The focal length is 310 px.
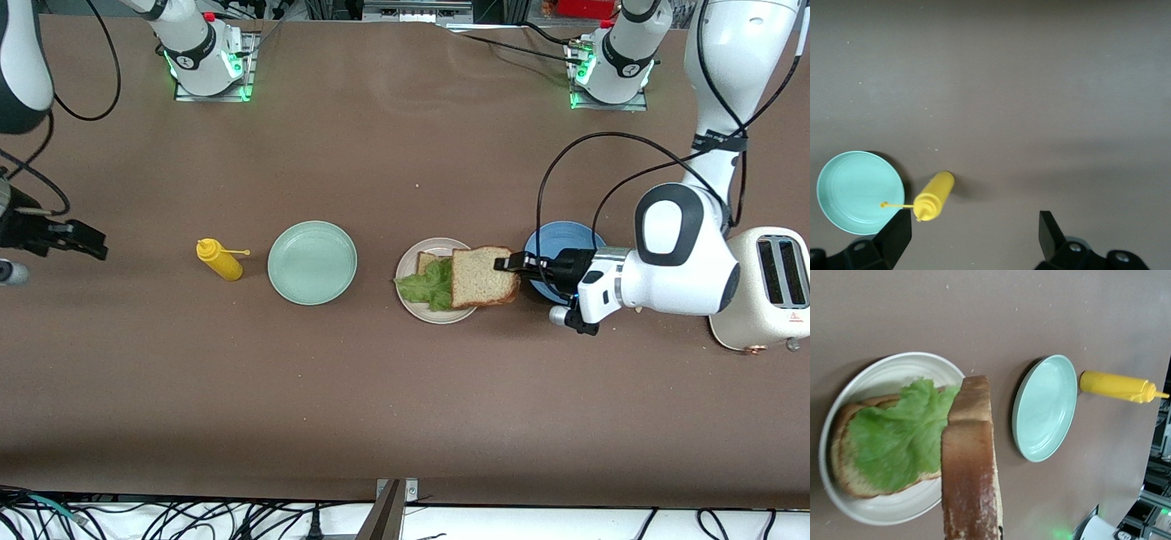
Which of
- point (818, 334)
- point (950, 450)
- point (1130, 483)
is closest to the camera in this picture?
point (950, 450)

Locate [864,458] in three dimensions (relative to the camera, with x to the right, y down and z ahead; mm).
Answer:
(-125, 53, 305)

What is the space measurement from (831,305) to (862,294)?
3.1 centimetres

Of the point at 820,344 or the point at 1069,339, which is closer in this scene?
the point at 820,344

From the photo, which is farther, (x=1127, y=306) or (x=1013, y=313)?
(x=1127, y=306)

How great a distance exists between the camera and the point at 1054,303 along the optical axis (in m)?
0.555

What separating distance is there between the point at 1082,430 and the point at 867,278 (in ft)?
2.014

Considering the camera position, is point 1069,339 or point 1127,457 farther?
point 1127,457

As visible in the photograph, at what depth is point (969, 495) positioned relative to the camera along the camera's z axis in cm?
10.1

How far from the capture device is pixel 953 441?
106 mm

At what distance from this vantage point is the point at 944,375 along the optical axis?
38.6 cm

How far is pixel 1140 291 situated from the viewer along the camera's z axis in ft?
2.882

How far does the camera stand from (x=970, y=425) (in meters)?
0.112

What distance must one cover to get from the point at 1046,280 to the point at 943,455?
0.489 metres

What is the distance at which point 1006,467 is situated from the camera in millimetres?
551

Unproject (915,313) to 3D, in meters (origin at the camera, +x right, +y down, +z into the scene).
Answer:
(-0.083, -0.101, 0.351)

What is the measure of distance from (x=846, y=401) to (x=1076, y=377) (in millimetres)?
447

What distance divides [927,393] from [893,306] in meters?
0.098

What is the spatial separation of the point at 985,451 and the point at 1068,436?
649 mm

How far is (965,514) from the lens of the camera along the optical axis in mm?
101

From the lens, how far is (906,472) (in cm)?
34.3

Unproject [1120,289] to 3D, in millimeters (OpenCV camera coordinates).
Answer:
(319, -283, 761)

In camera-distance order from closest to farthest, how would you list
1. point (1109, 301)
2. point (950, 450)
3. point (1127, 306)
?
point (950, 450)
point (1109, 301)
point (1127, 306)
